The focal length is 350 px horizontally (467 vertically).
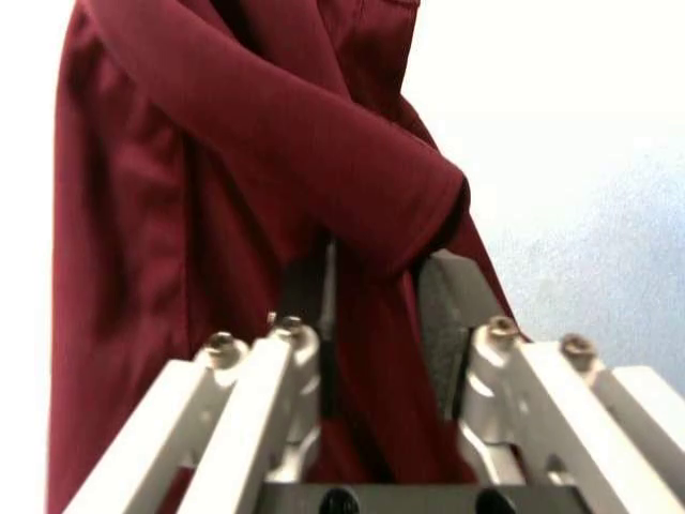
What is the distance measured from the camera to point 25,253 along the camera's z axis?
491 millimetres

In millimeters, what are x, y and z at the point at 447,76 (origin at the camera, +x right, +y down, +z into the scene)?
(156, -197, 497)

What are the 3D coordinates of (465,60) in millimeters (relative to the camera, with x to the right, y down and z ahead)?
(181, -215, 497)

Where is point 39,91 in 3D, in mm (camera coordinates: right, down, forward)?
(-430, -180, 494)

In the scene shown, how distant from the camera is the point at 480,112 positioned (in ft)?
1.607

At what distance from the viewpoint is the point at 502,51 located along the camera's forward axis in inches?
19.44

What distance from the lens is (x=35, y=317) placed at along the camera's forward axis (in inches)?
19.28

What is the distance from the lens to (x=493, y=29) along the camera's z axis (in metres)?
0.496

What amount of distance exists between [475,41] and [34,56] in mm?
635

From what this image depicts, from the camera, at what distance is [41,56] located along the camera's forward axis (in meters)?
0.496

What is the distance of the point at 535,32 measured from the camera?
0.494m

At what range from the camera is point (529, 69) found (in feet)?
1.610

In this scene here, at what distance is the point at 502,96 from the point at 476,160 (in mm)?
86

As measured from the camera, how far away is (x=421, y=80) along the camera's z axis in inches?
19.63
